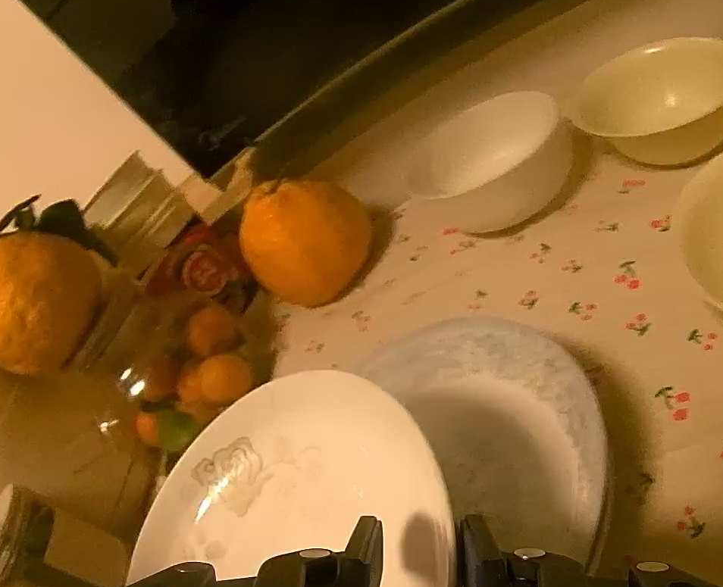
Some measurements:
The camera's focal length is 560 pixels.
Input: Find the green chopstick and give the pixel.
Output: I don't see the green chopstick anywhere in the frame.
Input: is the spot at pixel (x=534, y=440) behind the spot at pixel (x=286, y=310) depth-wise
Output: No.
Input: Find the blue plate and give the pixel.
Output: (x=517, y=401)
